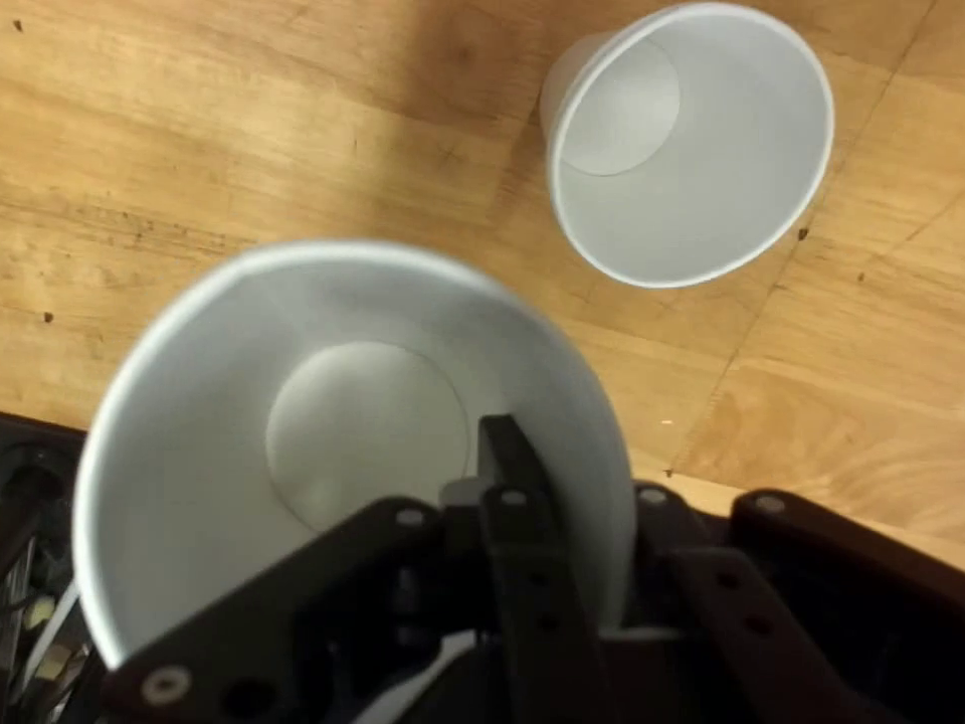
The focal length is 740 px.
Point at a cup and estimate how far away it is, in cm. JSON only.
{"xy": [311, 380], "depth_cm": 20.8}
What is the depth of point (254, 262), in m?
0.137
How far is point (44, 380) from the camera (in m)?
0.417
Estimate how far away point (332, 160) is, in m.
0.356
